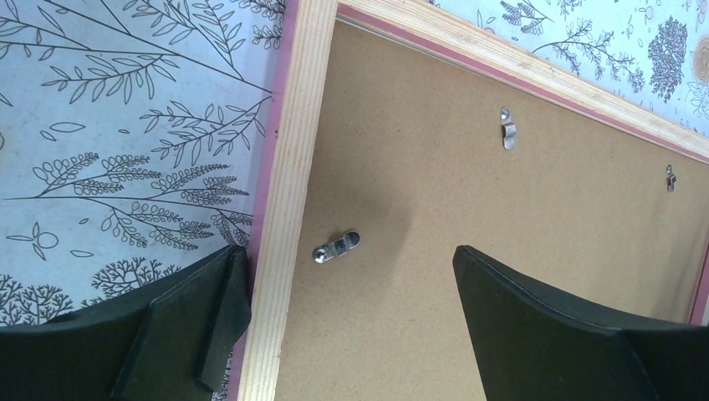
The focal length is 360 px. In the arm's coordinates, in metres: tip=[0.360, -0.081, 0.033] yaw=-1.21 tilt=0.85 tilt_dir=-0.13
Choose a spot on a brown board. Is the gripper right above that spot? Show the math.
Brown board: pixel (559, 204)
Spot straight below the gripper: (326, 236)
Gap right in the image ≈ 0.169 m
Gap up in the image ≈ 0.006 m
Image right, in the arm's axes = (cos(yaw), sin(yaw)) = (cos(-1.21), sin(-1.21)) = (0.353, -0.936)
Image up, in the arm's axes = (-sin(yaw), cos(yaw)) = (0.936, 0.353)
Move = gap right × image right + gap up × image up = 0.169 × (0.353, -0.936) + 0.006 × (0.936, 0.353) = (0.065, -0.156) m
Target = tip + move = (0.360, -0.081) + (0.065, -0.156) = (0.425, -0.237) m
Distance to move = √(0.065² + (-0.156)²) = 0.169 m
Lined up (within 0.02 m)? 0.169 ≥ 0.02, so no
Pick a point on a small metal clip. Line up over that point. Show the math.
Small metal clip: pixel (335, 248)
Spot straight below the gripper: (326, 236)
Gap right in the image ≈ 0.004 m
Gap up in the image ≈ -0.006 m
Image right, in the arm's axes = (cos(yaw), sin(yaw)) = (cos(-1.21), sin(-1.21)) = (0.353, -0.936)
Image up, in the arm's axes = (-sin(yaw), cos(yaw)) = (0.936, 0.353)
Move = gap right × image right + gap up × image up = 0.004 × (0.353, -0.936) + (-0.006) × (0.936, 0.353) = (-0.004, -0.006) m
Target = tip + move = (0.360, -0.081) + (-0.004, -0.006) = (0.356, -0.087) m
Distance to move = √((-0.004)² + (-0.006)²) = 0.007 m
Lined up before moving (within 0.02 m)? 0.007 < 0.02, so yes
